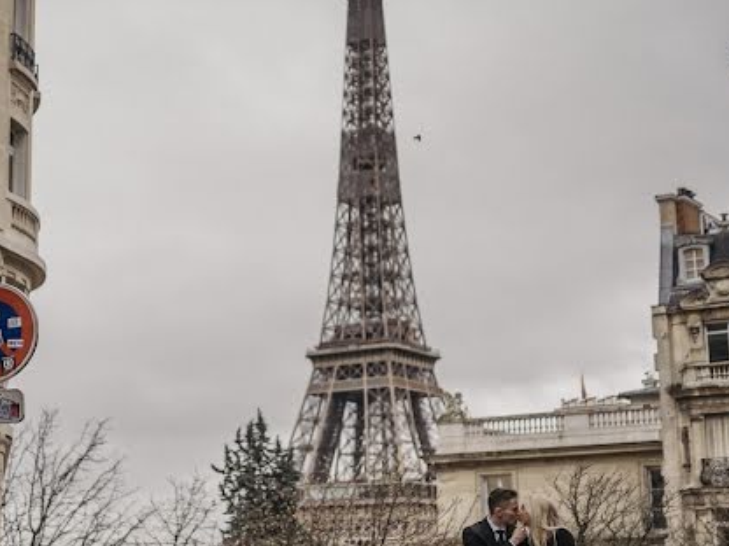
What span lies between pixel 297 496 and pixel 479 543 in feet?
127

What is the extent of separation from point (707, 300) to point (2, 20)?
31557 millimetres

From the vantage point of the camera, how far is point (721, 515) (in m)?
44.4

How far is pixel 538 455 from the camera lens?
5251cm

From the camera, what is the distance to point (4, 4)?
2544cm

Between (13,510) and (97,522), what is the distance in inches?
82.6

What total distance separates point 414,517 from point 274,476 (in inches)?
1285

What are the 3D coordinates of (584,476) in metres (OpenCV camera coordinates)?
(7.83, 7.34, 50.13)

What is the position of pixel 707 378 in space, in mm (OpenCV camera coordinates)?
(11846, 3707, 49161)

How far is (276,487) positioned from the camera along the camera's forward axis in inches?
2481

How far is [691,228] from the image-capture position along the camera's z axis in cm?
5467

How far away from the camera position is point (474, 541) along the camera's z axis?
372 inches

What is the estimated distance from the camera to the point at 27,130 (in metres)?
26.9

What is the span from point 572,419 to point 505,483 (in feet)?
13.1

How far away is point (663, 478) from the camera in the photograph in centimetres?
5051

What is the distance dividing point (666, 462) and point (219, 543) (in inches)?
887

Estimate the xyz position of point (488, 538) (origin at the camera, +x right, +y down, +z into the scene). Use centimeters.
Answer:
(83, 181, 944)

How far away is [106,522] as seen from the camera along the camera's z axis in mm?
33478
